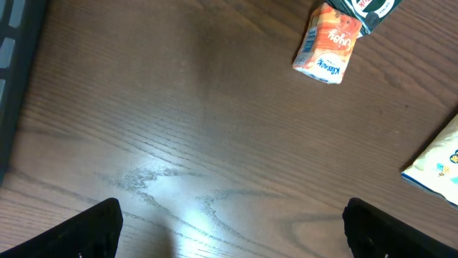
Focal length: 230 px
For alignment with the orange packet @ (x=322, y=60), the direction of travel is right.
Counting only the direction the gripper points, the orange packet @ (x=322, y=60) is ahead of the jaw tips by 19 centimeters.
